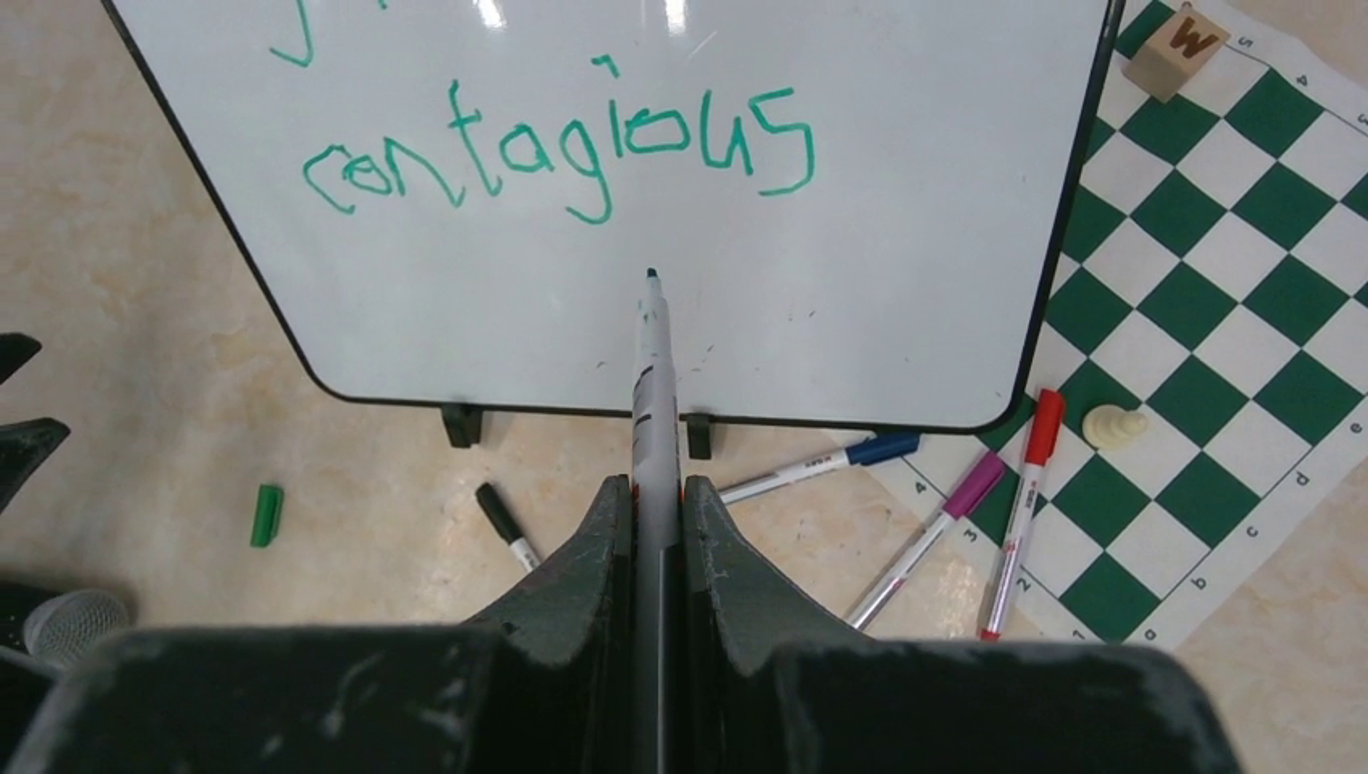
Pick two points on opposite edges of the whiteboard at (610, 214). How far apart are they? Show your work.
Real size ≈ 41.2 cm
Edges: (223, 214), (1057, 214)
Size in pixels = 1057 - 223 = 834 px
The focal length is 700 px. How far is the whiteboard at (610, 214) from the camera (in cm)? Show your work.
Distance = focal length * real size / size in pixels = 700 * 41.2 / 834 = 34.6 cm
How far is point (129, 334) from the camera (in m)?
0.516
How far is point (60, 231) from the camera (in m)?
0.541
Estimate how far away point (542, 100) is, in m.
0.299
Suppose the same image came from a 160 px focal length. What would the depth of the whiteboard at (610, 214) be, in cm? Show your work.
Distance = focal length * real size / size in pixels = 160 * 41.2 / 834 = 7.9 cm
